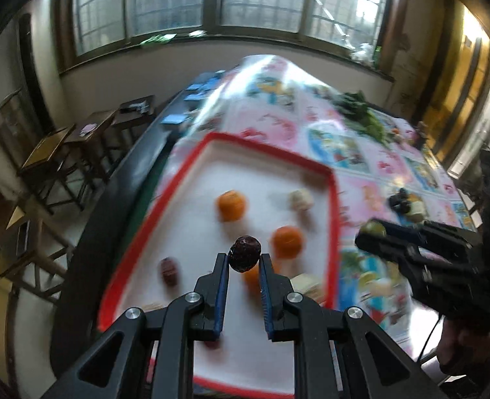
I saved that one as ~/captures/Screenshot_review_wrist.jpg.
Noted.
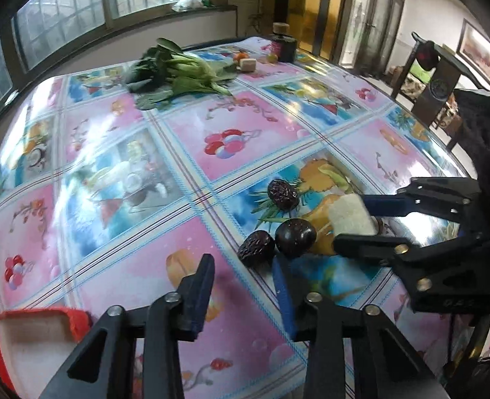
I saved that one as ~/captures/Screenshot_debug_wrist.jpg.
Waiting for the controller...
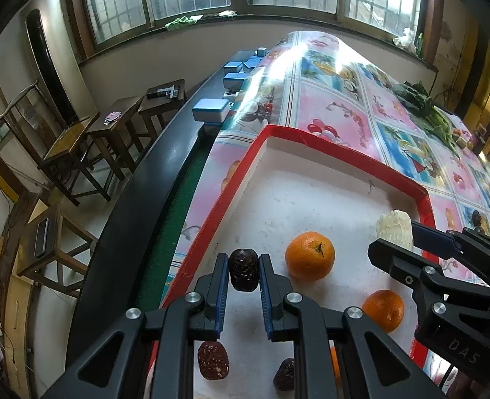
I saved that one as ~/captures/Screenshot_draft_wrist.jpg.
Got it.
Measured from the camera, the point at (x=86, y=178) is 1.222 m away.
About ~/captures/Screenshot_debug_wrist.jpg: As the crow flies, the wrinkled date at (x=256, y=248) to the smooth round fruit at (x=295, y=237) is 0.026 m.
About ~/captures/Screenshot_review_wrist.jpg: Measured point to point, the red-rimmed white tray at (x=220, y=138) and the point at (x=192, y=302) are 0.261 m apart.
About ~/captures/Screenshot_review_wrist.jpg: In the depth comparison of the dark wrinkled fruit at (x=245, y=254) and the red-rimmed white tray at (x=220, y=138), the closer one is the dark wrinkled fruit.
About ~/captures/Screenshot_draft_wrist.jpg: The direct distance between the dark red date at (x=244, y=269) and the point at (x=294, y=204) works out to 0.087 m.
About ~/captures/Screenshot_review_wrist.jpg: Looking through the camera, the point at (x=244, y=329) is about 0.160 m away.
